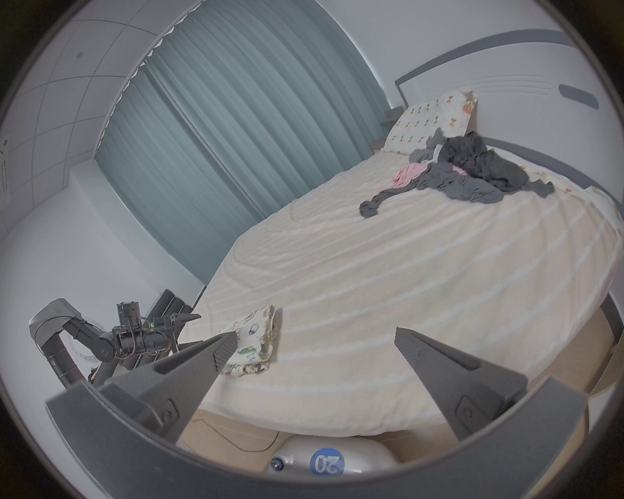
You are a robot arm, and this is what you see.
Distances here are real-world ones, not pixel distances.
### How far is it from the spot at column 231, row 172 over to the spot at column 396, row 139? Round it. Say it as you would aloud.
one hundred fifty-one centimetres

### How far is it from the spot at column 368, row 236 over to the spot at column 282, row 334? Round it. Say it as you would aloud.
thirty-nine centimetres

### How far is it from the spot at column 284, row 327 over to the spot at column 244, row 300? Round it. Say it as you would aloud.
thirty-two centimetres

